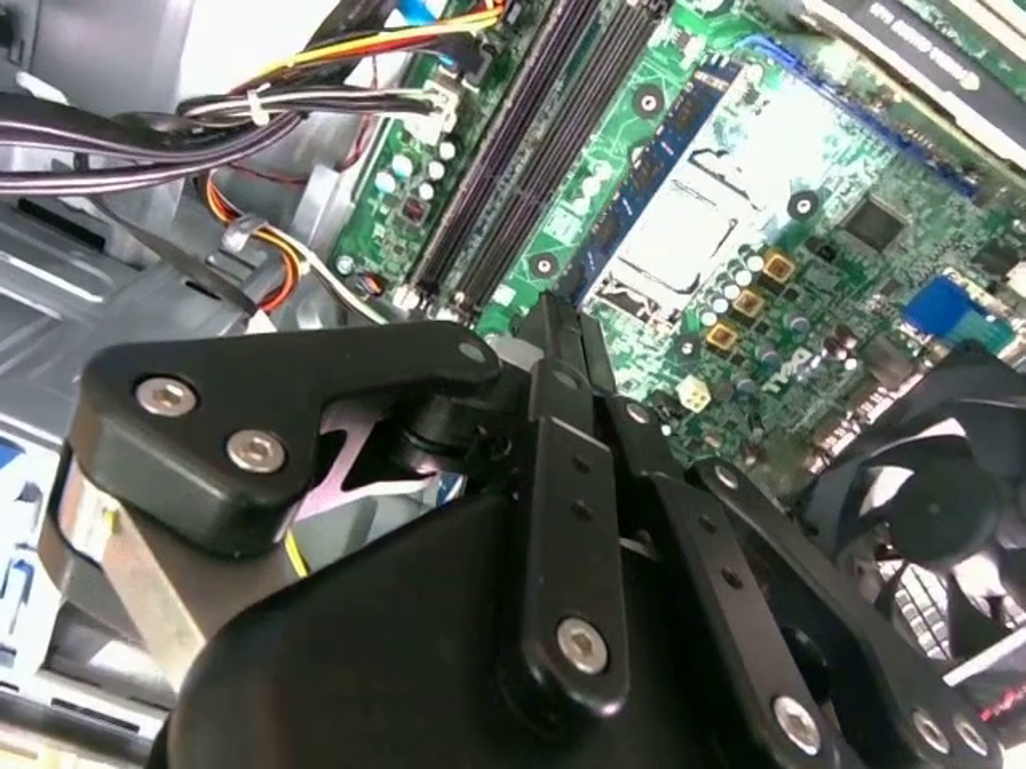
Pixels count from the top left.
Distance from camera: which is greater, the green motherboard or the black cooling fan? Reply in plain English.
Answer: The green motherboard, by depth.
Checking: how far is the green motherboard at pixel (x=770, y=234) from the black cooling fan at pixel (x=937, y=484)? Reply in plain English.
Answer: It comes to 11.2 cm.
